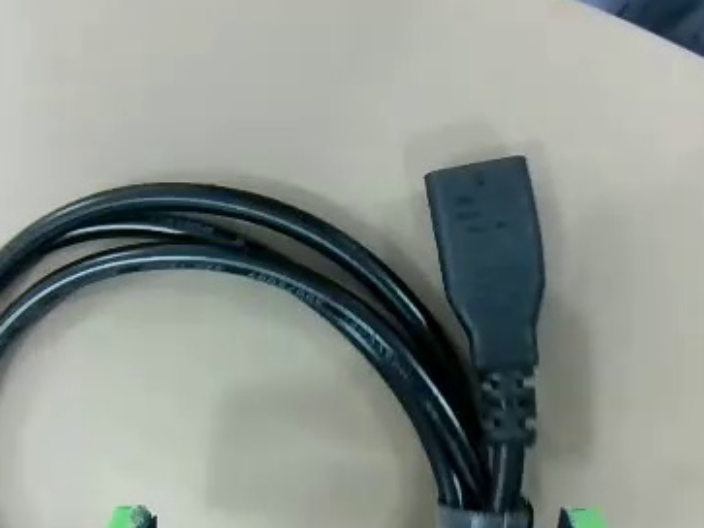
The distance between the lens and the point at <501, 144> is 6.5 in.
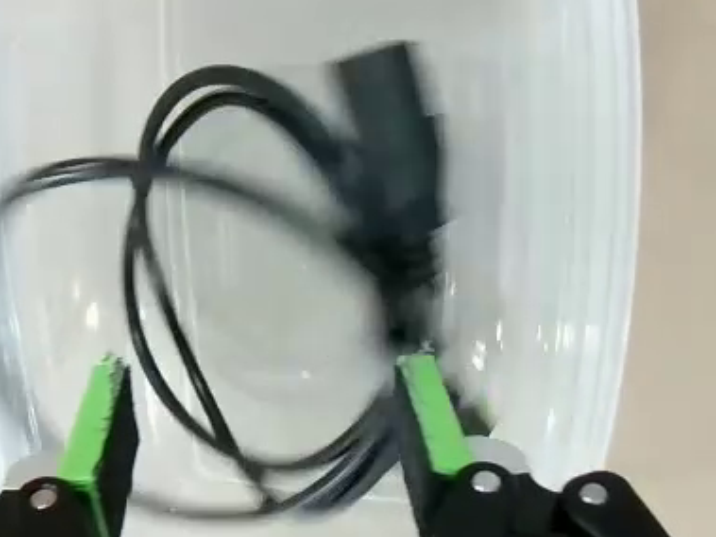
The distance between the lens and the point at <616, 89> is 5.7 in.
